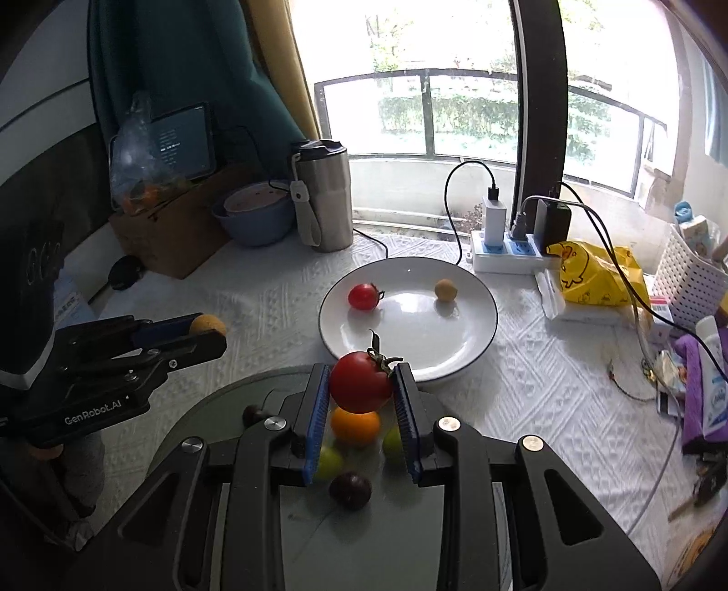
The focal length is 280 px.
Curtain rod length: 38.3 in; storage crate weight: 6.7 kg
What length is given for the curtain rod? The curtain rod is listed as 38.3 in long.
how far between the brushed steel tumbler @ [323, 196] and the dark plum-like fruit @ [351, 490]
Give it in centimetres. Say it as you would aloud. Thirty-four centimetres
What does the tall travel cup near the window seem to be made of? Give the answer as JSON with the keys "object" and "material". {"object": "travel cup", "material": "metal"}
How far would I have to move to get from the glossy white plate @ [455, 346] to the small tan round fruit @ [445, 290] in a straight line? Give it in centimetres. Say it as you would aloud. Seven centimetres
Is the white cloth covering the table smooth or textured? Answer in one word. Textured
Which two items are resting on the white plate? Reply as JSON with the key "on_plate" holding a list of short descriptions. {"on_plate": ["red tomato", "small tan round fruit"]}
